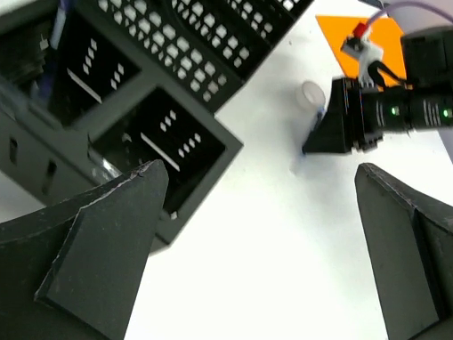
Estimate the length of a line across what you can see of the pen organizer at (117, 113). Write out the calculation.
True span: about 15.8 cm
Opposite edges: (32, 195), (143, 52)
Span in the image = sqrt((143 - 32)^2 + (195 - 52)^2) = 181 px
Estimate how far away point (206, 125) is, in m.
0.292
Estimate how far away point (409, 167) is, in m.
0.673
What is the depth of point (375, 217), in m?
0.122
